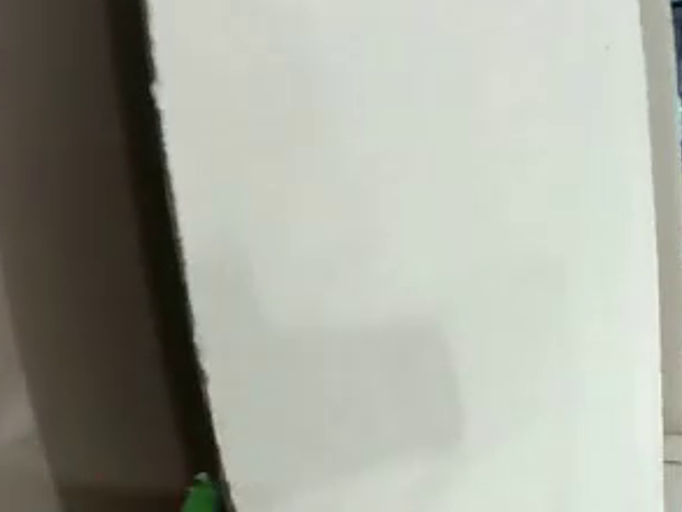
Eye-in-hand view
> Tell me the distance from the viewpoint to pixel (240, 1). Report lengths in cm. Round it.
That's 12 cm.
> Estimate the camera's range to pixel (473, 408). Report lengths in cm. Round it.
Approximately 16 cm.
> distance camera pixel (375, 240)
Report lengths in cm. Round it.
About 14 cm from the camera.
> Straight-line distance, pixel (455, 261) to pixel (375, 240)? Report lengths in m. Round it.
Best guess: 0.02 m.
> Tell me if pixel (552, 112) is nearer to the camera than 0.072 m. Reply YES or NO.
NO
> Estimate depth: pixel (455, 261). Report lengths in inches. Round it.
Approximately 6 in.
